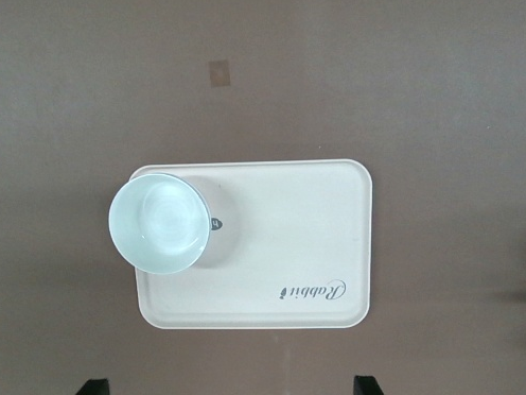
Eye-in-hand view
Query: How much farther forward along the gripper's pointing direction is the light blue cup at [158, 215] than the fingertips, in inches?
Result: About 14.2 inches, forward only.
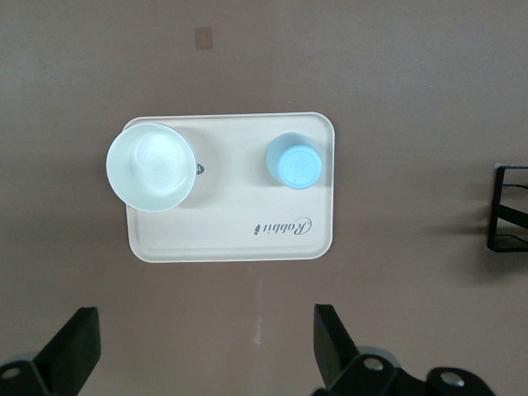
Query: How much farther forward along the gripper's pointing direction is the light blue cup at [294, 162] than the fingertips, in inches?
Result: About 11.2 inches, forward only.
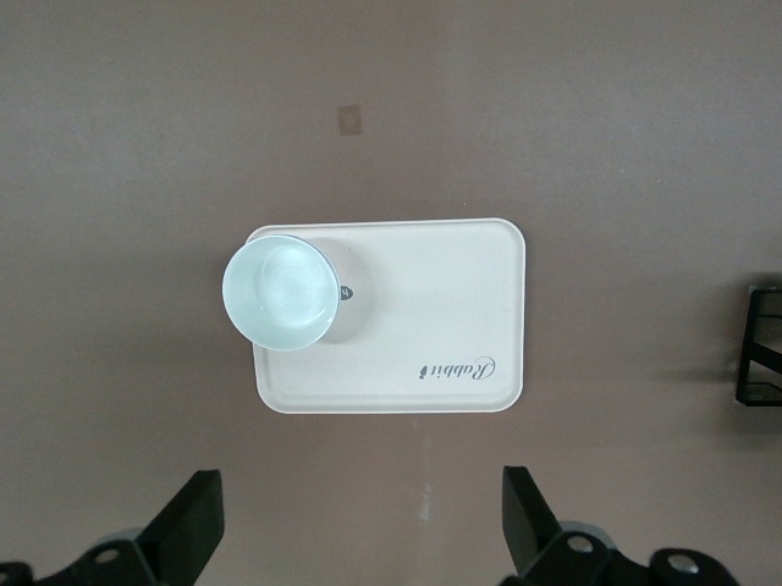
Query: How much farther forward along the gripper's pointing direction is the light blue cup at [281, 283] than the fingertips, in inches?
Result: About 14.3 inches, forward only.
